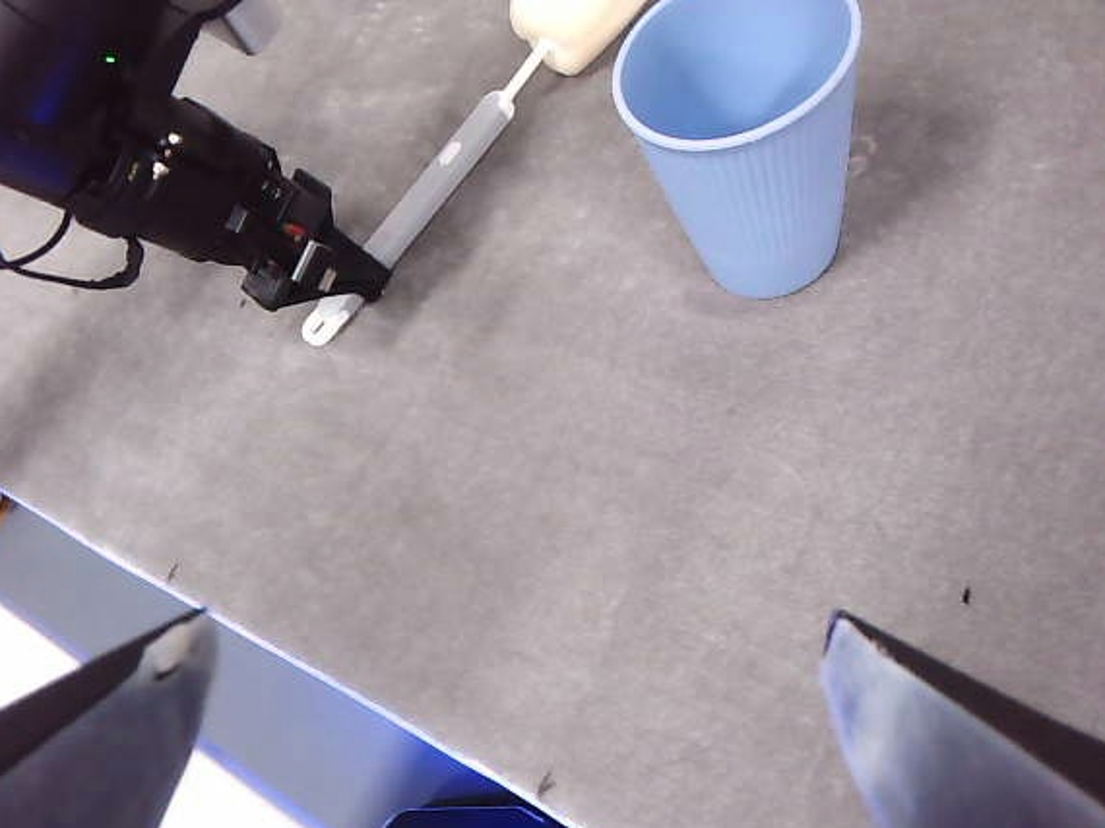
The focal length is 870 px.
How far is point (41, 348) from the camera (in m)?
0.541
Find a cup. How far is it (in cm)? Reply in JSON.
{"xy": [743, 136], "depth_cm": 27.8}
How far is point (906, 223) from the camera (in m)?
0.364
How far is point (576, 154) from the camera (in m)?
0.449
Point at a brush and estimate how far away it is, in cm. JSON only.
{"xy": [442, 175], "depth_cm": 45.3}
